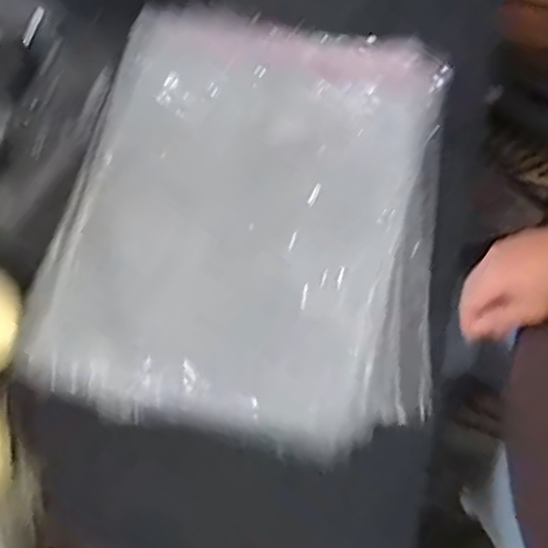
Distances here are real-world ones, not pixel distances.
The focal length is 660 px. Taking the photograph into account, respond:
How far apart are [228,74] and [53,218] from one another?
0.227m

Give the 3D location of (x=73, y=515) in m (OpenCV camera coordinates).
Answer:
(-0.174, 0.209, 0.590)

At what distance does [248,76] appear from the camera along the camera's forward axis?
2.203 feet

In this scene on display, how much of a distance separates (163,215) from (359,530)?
349 millimetres

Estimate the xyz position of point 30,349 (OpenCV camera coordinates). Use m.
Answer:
(-0.215, 0.066, 0.592)

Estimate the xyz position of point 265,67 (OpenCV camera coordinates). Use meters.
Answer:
(-0.008, -0.212, 0.672)

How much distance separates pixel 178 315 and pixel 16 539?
0.227 meters

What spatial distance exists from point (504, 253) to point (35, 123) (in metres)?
0.469

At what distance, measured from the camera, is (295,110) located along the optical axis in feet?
2.218

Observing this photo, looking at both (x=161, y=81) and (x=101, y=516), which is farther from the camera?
(x=161, y=81)

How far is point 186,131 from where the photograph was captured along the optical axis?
0.671m

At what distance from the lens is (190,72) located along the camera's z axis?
26.27 inches

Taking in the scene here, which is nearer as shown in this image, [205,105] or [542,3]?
[205,105]

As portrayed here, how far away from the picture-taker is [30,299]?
0.613 m

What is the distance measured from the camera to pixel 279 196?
0.674 metres

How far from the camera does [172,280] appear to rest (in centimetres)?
64.7

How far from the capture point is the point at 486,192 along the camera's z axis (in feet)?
4.175

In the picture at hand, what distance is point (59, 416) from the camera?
58.3 centimetres

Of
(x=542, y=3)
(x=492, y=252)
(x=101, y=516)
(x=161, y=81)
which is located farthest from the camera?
(x=542, y=3)

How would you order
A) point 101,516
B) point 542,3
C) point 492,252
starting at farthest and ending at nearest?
point 542,3
point 101,516
point 492,252

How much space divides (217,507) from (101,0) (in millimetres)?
544

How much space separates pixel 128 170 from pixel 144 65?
111 millimetres

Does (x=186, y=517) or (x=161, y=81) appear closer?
(x=186, y=517)
